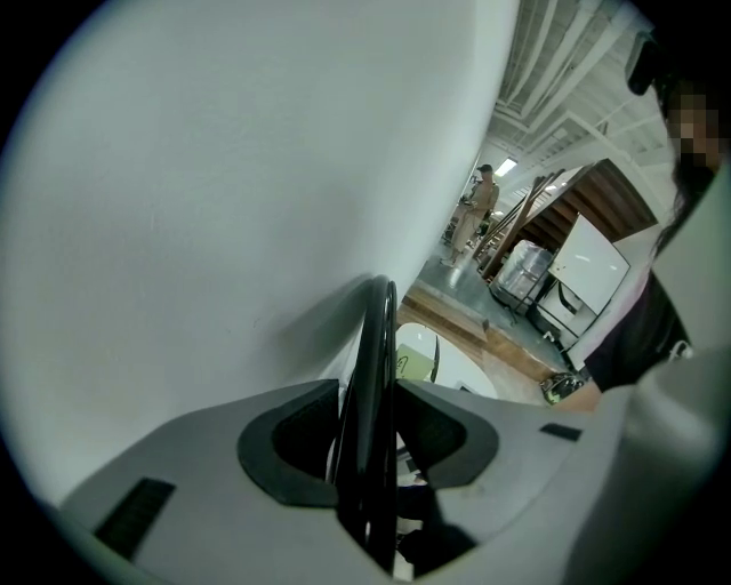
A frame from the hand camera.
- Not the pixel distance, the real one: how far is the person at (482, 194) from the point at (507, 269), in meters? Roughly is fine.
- 1.35m
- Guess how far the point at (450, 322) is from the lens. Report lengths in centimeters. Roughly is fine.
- 172cm
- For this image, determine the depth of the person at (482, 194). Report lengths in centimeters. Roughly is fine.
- 241cm
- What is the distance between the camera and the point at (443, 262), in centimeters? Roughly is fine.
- 311cm
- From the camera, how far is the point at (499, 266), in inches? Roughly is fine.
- 122in
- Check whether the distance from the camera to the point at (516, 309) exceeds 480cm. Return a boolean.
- false
